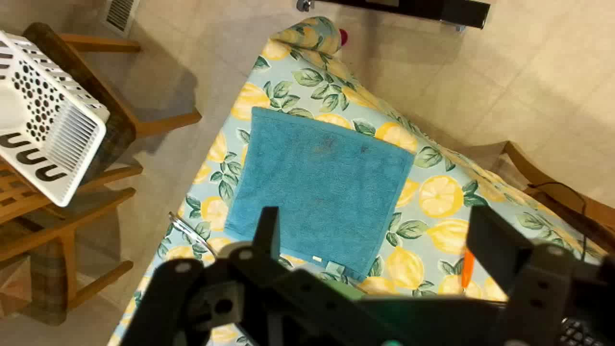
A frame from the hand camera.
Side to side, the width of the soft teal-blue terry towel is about 0.299 meters.
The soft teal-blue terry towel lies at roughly 0.659 meters from the camera.
